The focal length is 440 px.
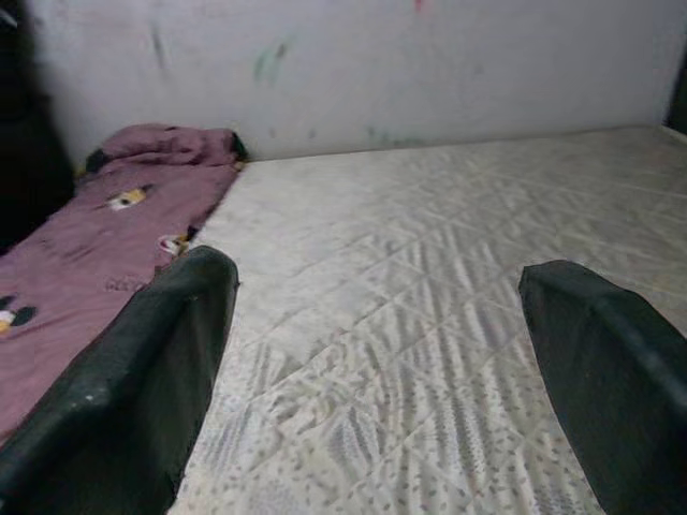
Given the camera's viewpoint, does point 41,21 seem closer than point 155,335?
No

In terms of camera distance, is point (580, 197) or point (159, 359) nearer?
point (159, 359)

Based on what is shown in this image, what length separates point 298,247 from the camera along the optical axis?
2.988 ft

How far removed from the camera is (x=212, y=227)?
102.9 cm

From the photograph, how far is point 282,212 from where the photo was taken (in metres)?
1.051

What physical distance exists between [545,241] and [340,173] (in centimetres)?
58.3

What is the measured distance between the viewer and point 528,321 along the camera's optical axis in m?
0.102

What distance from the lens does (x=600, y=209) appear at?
0.914 metres

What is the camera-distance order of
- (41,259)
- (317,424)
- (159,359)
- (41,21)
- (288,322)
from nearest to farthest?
(159,359) → (317,424) → (288,322) → (41,259) → (41,21)

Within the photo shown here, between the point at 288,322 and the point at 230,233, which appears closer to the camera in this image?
the point at 288,322

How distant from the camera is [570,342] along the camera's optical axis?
0.083 meters

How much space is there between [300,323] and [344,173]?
60.4cm

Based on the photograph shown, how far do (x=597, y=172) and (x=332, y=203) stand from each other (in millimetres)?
645

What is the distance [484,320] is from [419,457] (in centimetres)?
25.4

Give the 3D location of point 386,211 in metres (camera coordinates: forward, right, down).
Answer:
(0.999, 0.096, -0.097)

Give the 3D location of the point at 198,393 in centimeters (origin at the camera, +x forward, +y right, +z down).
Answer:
(8.0, -2.7, 2.5)

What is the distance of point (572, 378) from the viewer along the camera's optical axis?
0.271 ft

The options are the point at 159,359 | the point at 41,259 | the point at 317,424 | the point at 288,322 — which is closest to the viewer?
the point at 159,359

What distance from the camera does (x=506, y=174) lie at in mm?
1099

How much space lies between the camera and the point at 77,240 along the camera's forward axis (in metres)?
0.993

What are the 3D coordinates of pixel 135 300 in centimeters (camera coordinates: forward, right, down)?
(7.3, -3.5, 0.8)

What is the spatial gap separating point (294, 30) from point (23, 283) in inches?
35.47

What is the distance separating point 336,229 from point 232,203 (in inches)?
13.03
